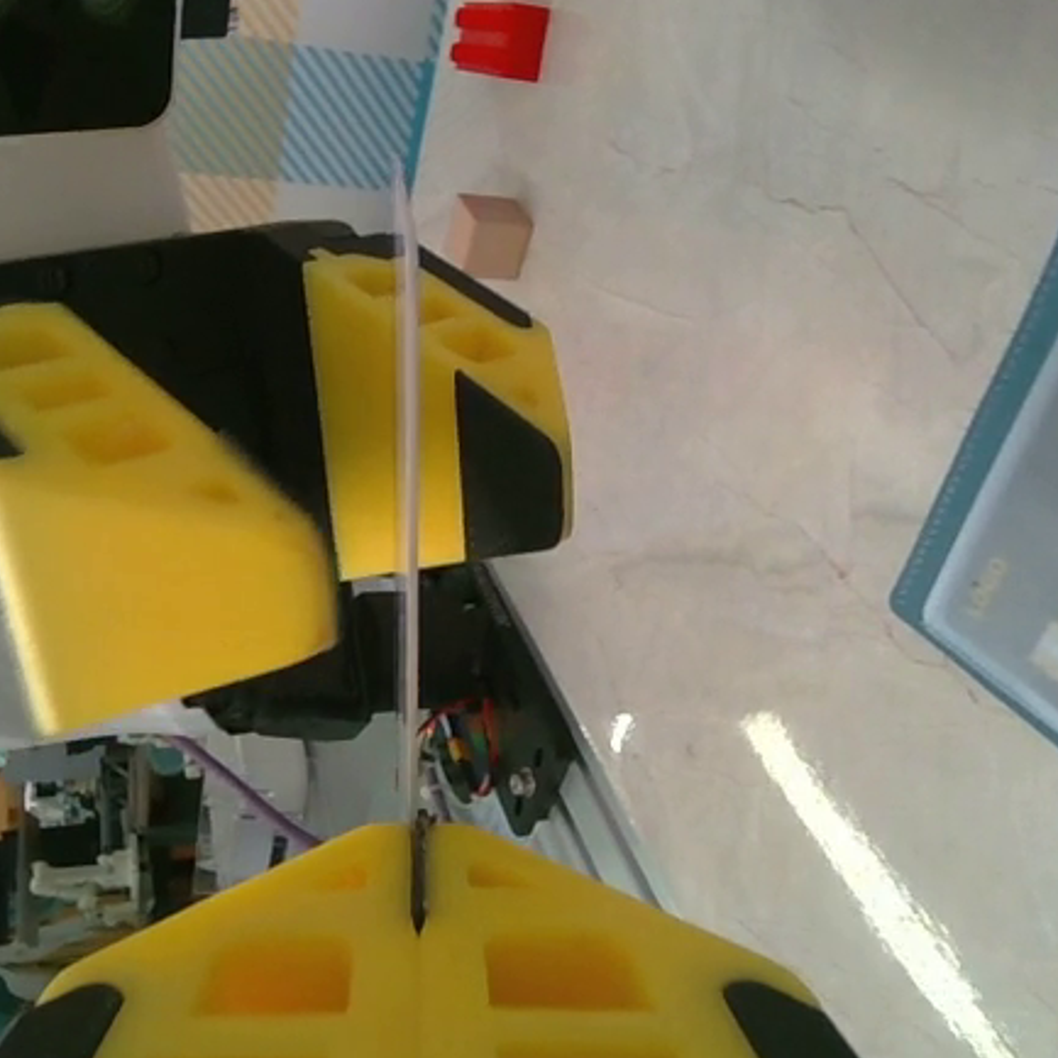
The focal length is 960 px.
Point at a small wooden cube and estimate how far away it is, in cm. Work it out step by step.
Pixel: (489, 230)
Edges: (451, 230), (528, 243)
Span in pixels = √((528 − 451)² + (243 − 230)²) = 78 px
True span ≈ 3.8 cm
Depth = focal length × true span / span in pixels = 960 × 3.8 / 78 = 46.8 cm
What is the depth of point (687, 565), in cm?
34.1
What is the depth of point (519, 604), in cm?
47.4
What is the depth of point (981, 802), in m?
0.230
